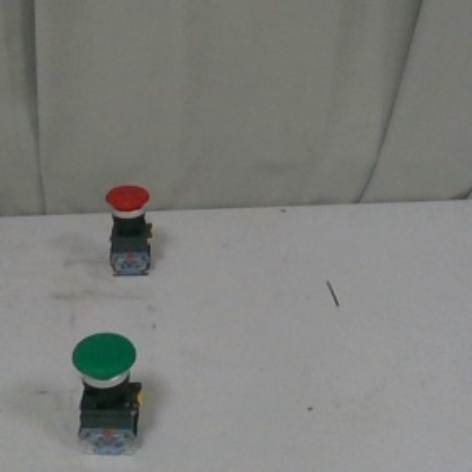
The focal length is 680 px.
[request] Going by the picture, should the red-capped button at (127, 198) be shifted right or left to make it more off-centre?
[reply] left
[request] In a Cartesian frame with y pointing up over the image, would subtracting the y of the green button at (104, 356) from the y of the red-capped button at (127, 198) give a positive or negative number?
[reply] positive
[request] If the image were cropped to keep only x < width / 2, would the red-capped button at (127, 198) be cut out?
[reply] no
